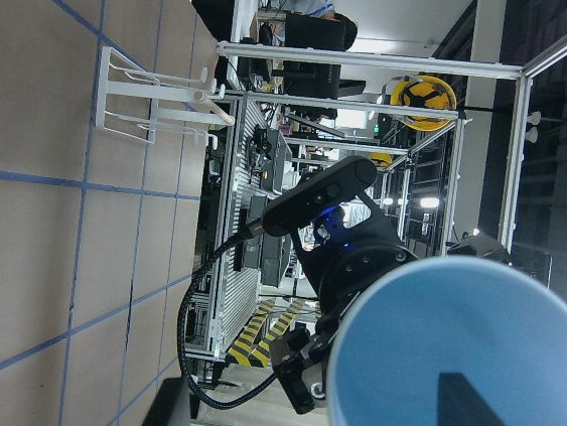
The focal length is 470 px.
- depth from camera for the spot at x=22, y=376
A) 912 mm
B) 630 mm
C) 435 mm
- B
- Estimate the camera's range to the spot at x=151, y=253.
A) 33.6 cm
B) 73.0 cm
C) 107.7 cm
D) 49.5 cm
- C
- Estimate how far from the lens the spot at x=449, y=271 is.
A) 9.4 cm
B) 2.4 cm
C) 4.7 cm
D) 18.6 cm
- D
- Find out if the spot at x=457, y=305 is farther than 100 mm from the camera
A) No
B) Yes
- B
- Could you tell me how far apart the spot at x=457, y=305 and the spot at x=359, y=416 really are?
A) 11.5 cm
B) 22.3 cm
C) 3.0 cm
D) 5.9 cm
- D
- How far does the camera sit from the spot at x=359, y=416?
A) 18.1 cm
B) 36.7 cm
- A
